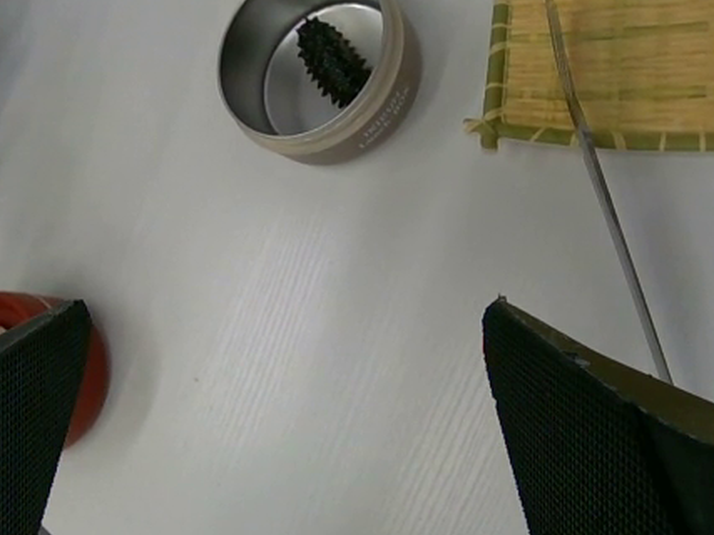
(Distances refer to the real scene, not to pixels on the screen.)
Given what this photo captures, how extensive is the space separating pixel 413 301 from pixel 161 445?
19.8 centimetres

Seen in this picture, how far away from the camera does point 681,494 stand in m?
0.080

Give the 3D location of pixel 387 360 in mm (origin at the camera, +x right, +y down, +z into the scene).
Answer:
(16, 51, 374)

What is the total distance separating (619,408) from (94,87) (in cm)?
50.5

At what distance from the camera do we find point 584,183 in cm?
34.3

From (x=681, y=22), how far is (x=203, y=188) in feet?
0.974

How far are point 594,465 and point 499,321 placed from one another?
0.046 meters

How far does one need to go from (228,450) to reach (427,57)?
268 mm

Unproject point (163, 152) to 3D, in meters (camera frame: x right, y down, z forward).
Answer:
(-0.141, -0.083, 0.463)

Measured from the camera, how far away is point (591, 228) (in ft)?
1.112

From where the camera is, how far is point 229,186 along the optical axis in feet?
1.423

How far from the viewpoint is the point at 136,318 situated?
454 millimetres

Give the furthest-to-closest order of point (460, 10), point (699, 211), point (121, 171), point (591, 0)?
point (121, 171) > point (460, 10) > point (591, 0) > point (699, 211)

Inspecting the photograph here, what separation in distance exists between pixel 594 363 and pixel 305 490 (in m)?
0.305

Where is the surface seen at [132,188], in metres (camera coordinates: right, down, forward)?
(-0.166, -0.059, 0.471)

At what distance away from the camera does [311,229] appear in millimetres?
404

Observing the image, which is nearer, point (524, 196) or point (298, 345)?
point (524, 196)

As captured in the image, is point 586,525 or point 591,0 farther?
point 591,0

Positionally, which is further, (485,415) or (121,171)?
(121,171)

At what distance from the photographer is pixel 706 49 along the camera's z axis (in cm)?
32.3

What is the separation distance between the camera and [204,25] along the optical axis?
0.462 m

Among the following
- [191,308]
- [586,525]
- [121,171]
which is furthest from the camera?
[121,171]

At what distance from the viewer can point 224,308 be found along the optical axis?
1.390 feet
